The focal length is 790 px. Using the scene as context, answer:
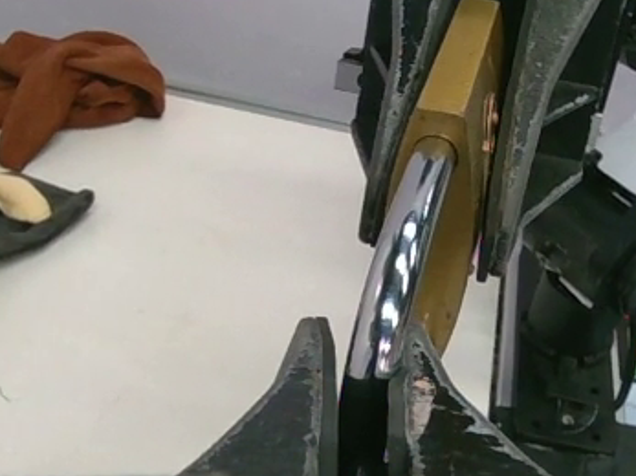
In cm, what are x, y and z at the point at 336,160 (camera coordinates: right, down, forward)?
(1.8, -7.1, 72.9)

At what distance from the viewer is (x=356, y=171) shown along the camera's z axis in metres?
0.72

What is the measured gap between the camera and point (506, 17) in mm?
180

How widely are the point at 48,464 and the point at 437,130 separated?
16.09 inches

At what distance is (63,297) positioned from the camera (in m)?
0.57

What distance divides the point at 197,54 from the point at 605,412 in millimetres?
553

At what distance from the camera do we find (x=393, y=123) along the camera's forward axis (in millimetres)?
164

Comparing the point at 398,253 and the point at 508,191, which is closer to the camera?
the point at 398,253

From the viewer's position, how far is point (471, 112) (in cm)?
14.6

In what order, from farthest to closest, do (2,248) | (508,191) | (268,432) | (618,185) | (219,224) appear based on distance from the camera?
1. (219,224)
2. (2,248)
3. (618,185)
4. (508,191)
5. (268,432)

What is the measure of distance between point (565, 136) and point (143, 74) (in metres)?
0.58

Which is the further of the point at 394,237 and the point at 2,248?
the point at 2,248

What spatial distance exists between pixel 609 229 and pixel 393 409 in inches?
16.05

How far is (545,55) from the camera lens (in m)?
0.17

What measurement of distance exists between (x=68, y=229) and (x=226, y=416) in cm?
22.2

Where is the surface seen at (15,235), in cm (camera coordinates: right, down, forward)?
(-22.0, -0.2, 59.8)

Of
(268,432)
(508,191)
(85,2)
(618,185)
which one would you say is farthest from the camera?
(85,2)

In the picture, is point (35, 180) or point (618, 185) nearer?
point (618, 185)

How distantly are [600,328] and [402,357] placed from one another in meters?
0.45

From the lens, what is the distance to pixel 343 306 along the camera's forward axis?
23.35 inches

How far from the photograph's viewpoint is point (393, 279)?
0.12 m

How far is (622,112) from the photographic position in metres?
0.48

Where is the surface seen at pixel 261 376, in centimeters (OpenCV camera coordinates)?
(-3.6, 9.0, 52.1)
